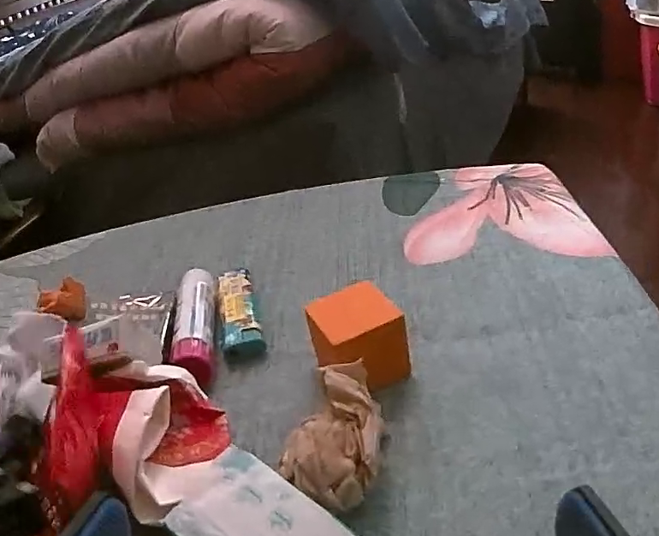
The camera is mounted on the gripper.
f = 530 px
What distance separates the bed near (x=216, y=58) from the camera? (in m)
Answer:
approximately 0.599 m
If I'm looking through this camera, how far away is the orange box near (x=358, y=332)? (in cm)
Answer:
approximately 22.0 cm
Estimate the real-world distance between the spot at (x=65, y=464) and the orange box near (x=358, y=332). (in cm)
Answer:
approximately 12.9 cm
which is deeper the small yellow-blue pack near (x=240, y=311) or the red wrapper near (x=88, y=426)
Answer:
the small yellow-blue pack
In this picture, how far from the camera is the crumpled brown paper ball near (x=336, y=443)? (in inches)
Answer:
approximately 7.0 in
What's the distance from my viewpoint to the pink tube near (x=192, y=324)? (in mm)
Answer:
approximately 276 mm
